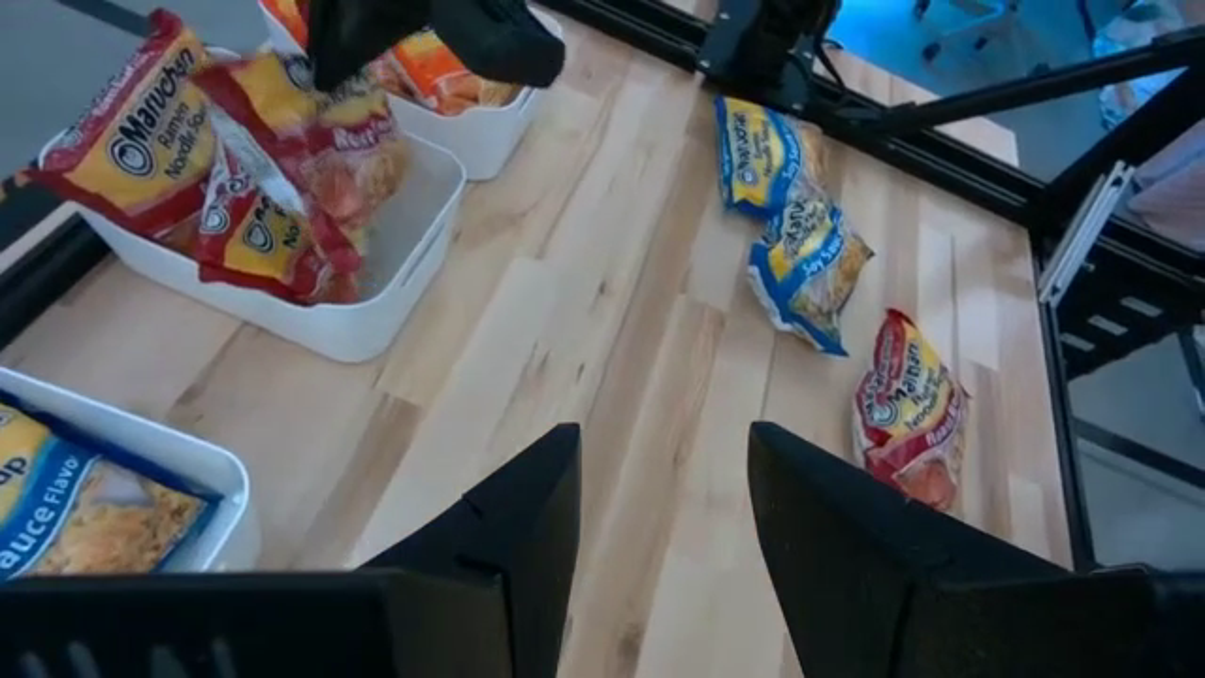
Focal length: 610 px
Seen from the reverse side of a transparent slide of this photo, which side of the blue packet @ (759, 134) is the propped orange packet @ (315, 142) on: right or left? right
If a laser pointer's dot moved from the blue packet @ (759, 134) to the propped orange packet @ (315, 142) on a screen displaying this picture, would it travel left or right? left
